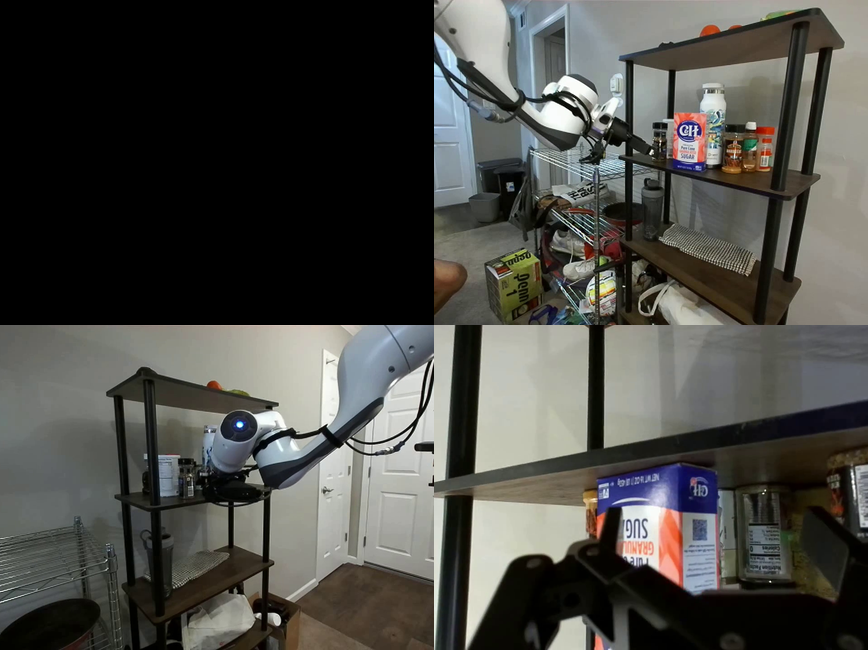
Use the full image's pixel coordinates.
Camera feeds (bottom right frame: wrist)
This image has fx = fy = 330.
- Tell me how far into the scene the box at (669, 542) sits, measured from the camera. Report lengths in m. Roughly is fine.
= 0.21
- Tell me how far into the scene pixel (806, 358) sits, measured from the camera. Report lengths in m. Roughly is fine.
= 0.56
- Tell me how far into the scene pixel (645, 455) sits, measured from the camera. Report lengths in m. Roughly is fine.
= 0.20
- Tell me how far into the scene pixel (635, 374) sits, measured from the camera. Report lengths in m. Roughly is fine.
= 0.75
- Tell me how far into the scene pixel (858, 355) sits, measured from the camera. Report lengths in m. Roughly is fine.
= 0.52
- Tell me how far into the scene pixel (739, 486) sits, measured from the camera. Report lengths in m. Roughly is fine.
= 0.34
